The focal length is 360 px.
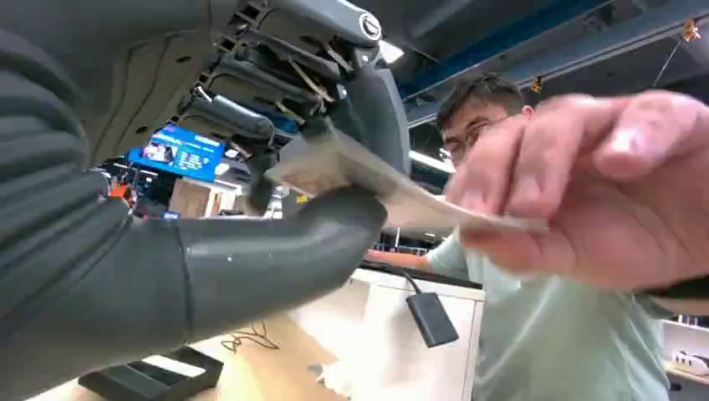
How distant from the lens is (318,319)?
3.928 feet

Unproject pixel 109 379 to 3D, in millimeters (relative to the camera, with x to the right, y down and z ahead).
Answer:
(-346, 237, 488)

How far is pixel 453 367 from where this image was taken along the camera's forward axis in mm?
534

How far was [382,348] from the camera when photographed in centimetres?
48.9

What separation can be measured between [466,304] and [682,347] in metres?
2.01

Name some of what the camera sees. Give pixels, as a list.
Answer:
- card (393, 188)

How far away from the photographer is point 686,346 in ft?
5.93

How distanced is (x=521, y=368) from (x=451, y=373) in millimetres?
189

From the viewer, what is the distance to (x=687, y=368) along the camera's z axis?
1735 mm

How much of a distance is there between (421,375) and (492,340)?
24.5 cm

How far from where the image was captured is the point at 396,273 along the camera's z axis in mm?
529

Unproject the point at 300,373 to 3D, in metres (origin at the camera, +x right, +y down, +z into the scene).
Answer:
(-0.138, 0.368, 0.792)

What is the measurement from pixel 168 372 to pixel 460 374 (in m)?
0.45

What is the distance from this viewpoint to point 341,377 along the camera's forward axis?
734 mm

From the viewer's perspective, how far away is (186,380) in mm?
522
